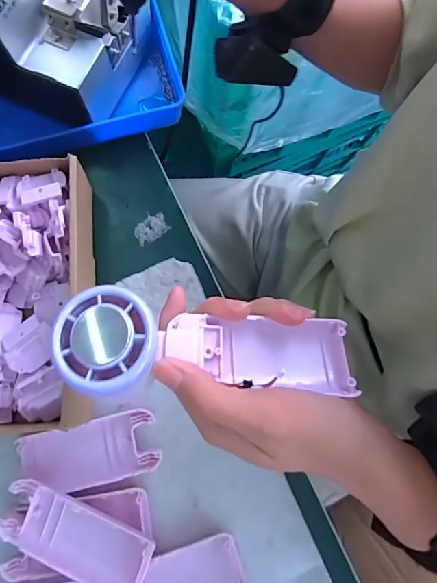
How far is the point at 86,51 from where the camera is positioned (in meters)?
0.28

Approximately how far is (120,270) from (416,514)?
24.8 cm

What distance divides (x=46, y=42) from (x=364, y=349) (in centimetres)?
38.5

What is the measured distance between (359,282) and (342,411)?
143mm

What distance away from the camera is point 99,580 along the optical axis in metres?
0.31

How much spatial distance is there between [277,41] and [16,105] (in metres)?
0.25

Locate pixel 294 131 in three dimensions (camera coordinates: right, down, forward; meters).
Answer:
(0.106, -0.238, 0.572)

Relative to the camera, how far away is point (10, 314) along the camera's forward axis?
12.72 inches

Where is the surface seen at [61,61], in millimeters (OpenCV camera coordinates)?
(-123, -182, 278)

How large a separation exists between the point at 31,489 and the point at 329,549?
0.725ft

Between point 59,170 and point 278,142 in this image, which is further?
point 278,142

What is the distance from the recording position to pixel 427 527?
271 mm

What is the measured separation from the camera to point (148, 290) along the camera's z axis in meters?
0.35

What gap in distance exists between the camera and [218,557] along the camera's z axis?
33.2 centimetres

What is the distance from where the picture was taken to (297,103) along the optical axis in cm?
54.0

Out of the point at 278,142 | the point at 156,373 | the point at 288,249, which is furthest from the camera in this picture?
the point at 278,142

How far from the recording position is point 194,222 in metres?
0.51

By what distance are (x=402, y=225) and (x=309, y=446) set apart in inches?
6.39

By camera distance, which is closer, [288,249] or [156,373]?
[156,373]

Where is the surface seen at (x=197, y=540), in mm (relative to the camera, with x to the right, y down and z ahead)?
(-19, 166, 333)

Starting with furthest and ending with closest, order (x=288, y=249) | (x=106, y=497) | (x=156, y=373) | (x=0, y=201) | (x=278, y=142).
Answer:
(x=278, y=142)
(x=288, y=249)
(x=106, y=497)
(x=0, y=201)
(x=156, y=373)

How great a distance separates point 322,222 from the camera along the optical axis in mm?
381

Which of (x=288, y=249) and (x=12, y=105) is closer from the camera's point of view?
(x=12, y=105)
